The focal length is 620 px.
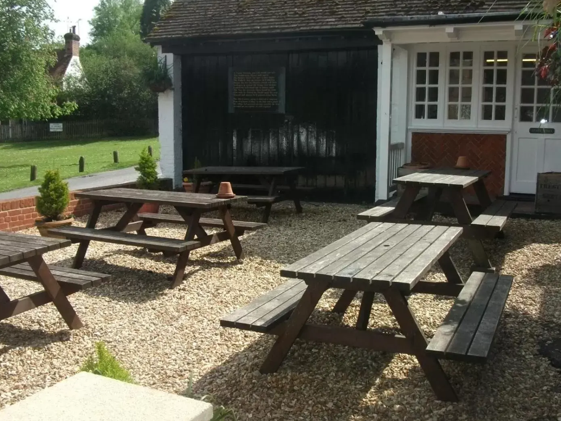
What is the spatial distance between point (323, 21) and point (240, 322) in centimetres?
773

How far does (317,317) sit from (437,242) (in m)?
1.20

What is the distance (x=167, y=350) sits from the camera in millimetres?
4491

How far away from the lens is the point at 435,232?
15.7ft

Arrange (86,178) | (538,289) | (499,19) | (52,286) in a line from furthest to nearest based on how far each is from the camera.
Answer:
(86,178) → (499,19) → (538,289) → (52,286)

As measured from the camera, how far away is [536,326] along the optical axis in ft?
15.8

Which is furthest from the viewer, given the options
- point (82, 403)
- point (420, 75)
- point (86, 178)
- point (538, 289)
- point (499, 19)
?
point (86, 178)

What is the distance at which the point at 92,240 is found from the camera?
7613 millimetres

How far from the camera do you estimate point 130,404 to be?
216 cm

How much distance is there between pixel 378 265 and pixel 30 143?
33.7 m

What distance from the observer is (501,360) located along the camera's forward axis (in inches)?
163

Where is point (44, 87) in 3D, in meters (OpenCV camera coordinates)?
(-9.28, -4.83, 24.13)

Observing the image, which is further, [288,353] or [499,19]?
[499,19]

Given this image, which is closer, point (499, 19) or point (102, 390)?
point (102, 390)

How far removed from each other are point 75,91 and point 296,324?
1447 inches

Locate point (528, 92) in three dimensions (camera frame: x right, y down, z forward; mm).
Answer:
(4004, -1910, 9937)

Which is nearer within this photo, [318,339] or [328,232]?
[318,339]

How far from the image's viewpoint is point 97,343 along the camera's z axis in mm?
3523

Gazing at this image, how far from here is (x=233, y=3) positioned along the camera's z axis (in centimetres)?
1185

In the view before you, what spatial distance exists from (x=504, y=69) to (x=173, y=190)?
6.31 metres

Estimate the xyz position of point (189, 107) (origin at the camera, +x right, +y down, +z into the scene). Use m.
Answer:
(-1.77, -2.00, 11.90)

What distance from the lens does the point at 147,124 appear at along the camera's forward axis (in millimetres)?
36435

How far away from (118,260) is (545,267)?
4.78 meters
